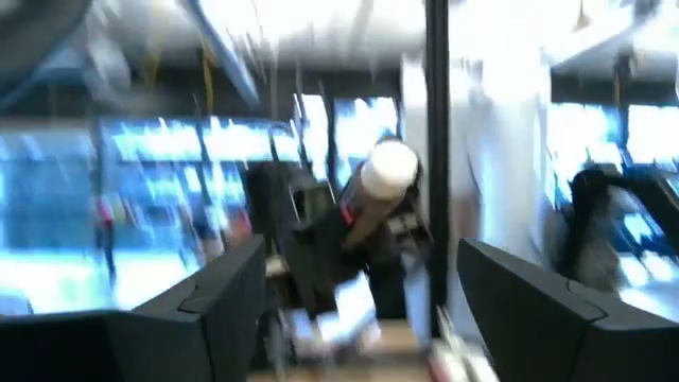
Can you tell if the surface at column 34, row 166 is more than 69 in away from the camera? Yes
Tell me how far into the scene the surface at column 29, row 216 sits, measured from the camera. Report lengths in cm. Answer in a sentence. The surface at column 29, row 216 lies at roughly 365.5 cm from the camera.
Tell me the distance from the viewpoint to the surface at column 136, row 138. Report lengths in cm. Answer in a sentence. The surface at column 136, row 138 has a depth from the camera of 375.4 cm.
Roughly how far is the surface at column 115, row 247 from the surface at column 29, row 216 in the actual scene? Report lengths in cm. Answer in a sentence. The surface at column 29, row 216 lies at a distance from the surface at column 115, row 247 of about 94.9 cm.
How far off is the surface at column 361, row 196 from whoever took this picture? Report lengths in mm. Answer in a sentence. The camera is separated from the surface at column 361, row 196 by 261 mm.
